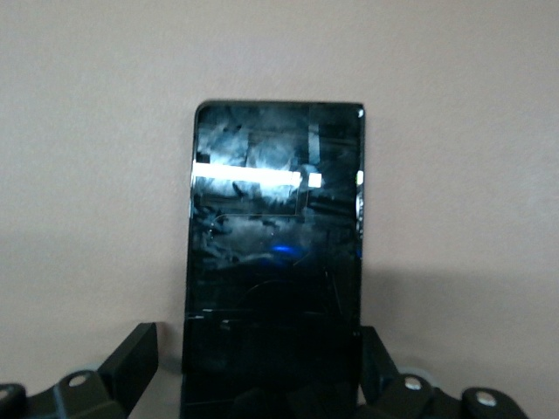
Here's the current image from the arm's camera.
**Question:** Please report the up or down distance, in the wrist camera image, between the gripper's pointing line and the phone at (272, 310). Answer in a sentence.
**Answer:** In the gripper's own frame, the phone at (272, 310)'s up/down displacement from the approach line is 24mm up.

**Question:** How far do the fingertips need to slide left or right to match up with the phone at (272, 310)? Answer in a sentence.
**Answer:** With respect to the gripper tips, the lateral displacement of the phone at (272, 310) is 7mm to the right.

**Question:** Give the depth of the phone at (272, 310) relative to the camera. Tell me briefly.
**Answer:** The phone at (272, 310) appears at a camera distance of 133mm.

